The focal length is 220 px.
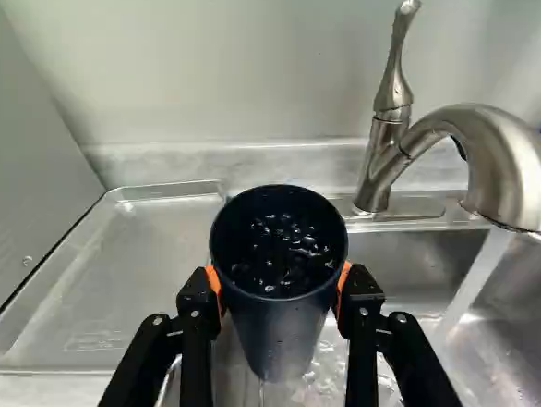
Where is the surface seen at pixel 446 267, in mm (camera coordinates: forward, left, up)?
(385, -322, -118)

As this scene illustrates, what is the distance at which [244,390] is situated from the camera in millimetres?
248

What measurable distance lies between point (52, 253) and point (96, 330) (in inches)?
5.82

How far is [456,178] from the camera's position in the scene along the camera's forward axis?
431 millimetres

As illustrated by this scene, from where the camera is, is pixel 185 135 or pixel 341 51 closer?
pixel 341 51

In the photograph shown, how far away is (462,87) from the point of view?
0.366 meters

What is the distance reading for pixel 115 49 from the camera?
0.350 metres

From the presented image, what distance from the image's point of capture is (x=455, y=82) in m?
0.363

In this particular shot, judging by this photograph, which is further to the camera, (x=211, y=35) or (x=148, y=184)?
(x=148, y=184)

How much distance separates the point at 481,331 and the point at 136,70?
77.3 centimetres

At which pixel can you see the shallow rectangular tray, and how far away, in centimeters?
[149, 262], 32.4 centimeters

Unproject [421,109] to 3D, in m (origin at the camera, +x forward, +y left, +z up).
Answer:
(0.390, -0.267, 0.165)

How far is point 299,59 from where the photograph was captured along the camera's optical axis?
352 millimetres

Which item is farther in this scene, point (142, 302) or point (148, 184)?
point (148, 184)

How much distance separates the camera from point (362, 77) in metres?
0.363

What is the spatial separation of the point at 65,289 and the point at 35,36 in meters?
0.377

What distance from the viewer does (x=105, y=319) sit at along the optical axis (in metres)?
0.255

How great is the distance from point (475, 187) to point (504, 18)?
0.381m

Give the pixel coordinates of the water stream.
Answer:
[472, 281]
